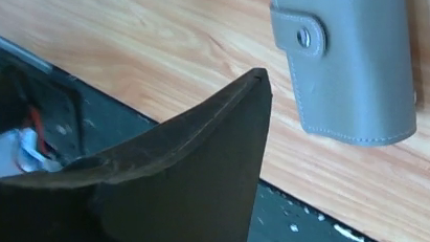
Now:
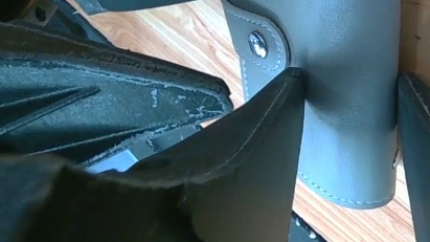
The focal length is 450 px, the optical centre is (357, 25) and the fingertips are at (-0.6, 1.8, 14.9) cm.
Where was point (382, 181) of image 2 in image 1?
[402, 119]
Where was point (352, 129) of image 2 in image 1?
[373, 72]
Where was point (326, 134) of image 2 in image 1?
[353, 85]
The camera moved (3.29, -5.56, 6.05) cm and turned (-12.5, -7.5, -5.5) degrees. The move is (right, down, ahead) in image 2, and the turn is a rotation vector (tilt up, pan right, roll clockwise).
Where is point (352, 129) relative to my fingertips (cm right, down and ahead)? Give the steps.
In image 1: (373, 72)
Lens distortion: small
Corrected for the turn = (373, 72) rotated by (12.5, 7.5, 5.5) degrees = (433, -22)
Disparity in y = -22 - 129 = -151 px
Pixels from centre = -22 - 25 = -47 px
Depth = (focal length * move down - pixels from centre * move ahead) / disparity = (450 * (-5.56) - (-47) * 6.05) / (-151) = (-2502 - (-284.35)) / (-151) = -2217.65 / (-151) = 14.7 cm
Right of the camera = (x - centre x) * depth / focal length = (352 - 357) * 14.7 / 450 = -0.2 cm
Down from the camera = (y - centre y) * depth / focal length = (129 - 25) * 14.7 / 450 = 3.4 cm
Offset = (right, down, depth) - fingertips = (-0.2, 3.4, 14.7) - (-0.6, 1.8, 14.9) = (0.4, 1.6, -0.2) cm
Between the fingers? yes
